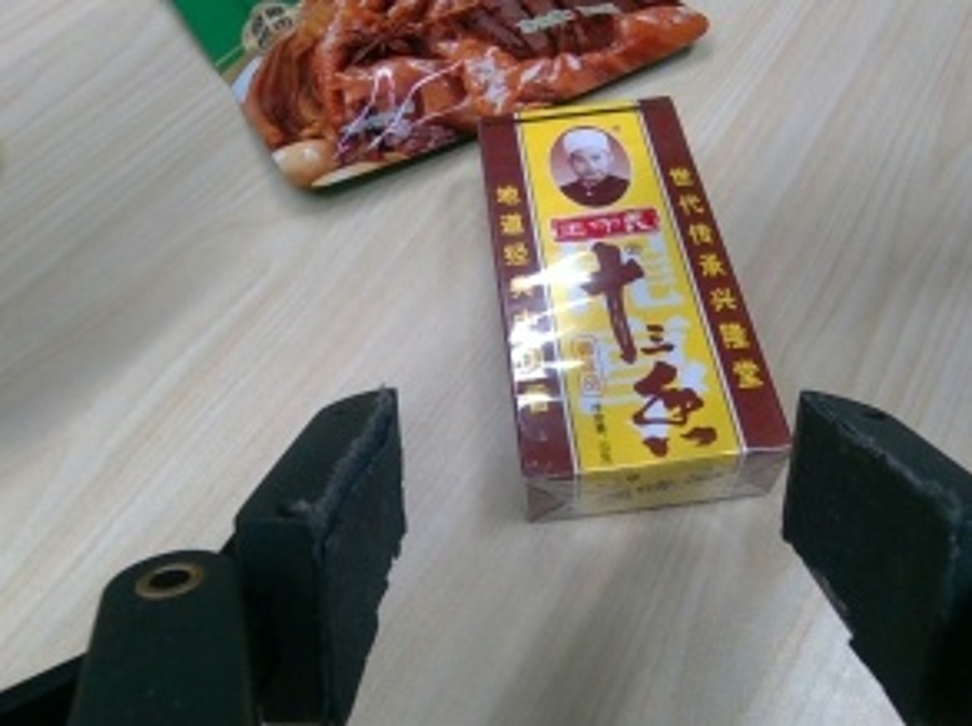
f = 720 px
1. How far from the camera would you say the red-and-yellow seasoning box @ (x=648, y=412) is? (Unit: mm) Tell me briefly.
Measured from the camera, the red-and-yellow seasoning box @ (x=648, y=412) is 158 millimetres away.
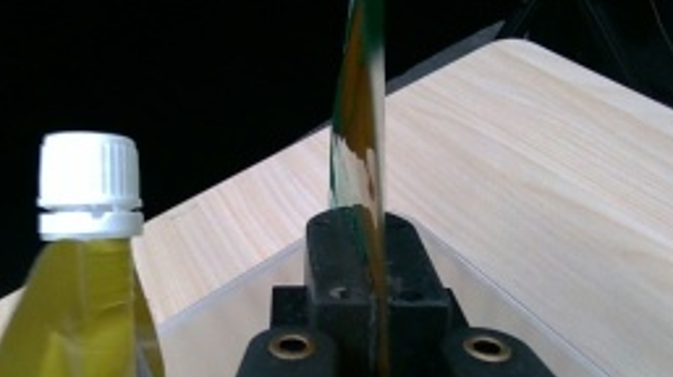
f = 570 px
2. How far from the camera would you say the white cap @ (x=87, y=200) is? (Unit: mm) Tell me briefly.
Measured from the camera, the white cap @ (x=87, y=200) is 112 millimetres away.
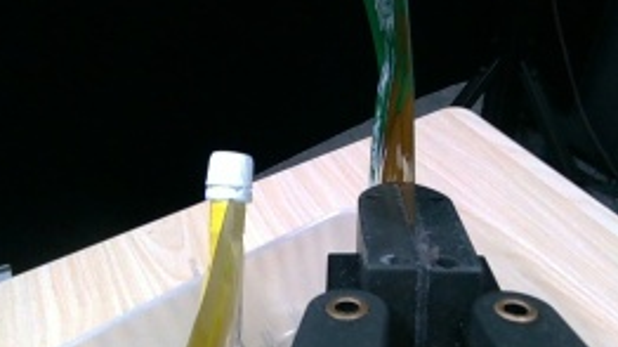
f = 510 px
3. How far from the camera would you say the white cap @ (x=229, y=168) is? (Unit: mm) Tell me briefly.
Measured from the camera, the white cap @ (x=229, y=168) is 223 millimetres away.
